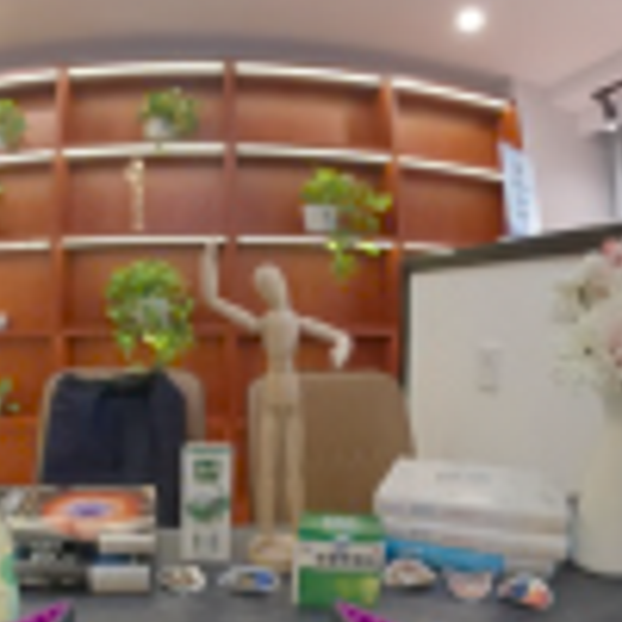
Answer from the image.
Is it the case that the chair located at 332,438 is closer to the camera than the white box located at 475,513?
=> No.
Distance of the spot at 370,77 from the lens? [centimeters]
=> 257.7
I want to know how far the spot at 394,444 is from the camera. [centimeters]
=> 129.9
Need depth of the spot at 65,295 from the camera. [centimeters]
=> 240.1
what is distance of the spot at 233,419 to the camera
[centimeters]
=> 255.9
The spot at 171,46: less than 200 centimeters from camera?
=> No.
